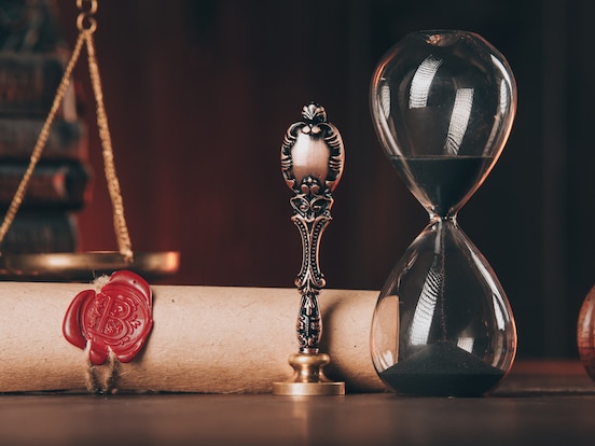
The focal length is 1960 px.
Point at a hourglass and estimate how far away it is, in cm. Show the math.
Location: (444, 172)
Edge pixels: (444, 30), (444, 395)
Size in the image = 395 - 30 = 365 px
Actual size: about 12.5 cm
Depth = focal length * actual size / size in the image = 1960 * 12.5 / 365 = 67.1 cm
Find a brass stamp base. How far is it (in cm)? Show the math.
Location: (308, 378)
Edge pixels: (273, 384), (344, 382)
Size in the image = sqrt((344 - 273)^2 + (384 - 382)^2) = 71 px
Actual size: about 2.5 cm
Depth = focal length * actual size / size in the image = 1960 * 2.5 / 71 = 69.0 cm
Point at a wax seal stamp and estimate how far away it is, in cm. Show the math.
Location: (312, 220)
Edge pixels: (307, 394), (314, 103)
Size in the image = sqrt((314 - 307)^2 + (394 - 103)^2) = 291 px
Actual size: about 10.3 cm
Depth = focal length * actual size / size in the image = 1960 * 10.3 / 291 = 69.4 cm
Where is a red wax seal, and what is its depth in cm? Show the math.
Location: (111, 318)
Edge pixels: (77, 346), (149, 286)
Size in the image = sqrt((149 - 77)^2 + (346 - 286)^2) = 94 px
Actual size: about 3.3 cm
Depth = focal length * actual size / size in the image = 1960 * 3.3 / 94 = 68.8 cm
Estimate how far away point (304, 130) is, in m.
0.694
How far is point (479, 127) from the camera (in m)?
0.671
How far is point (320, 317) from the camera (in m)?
0.697
